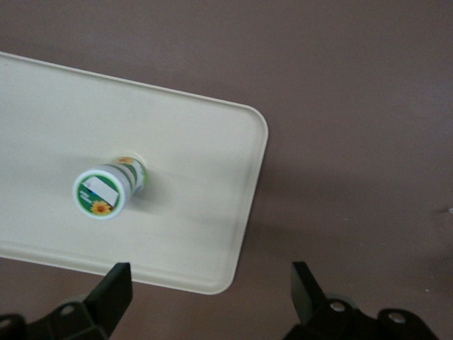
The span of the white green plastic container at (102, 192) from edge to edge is 5 centimeters.
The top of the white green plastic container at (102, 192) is 9 centimeters above the tabletop.
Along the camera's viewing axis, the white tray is 36 centimeters out.
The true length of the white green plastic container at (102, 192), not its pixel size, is 9 centimeters.
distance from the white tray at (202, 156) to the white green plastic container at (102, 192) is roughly 13 centimeters
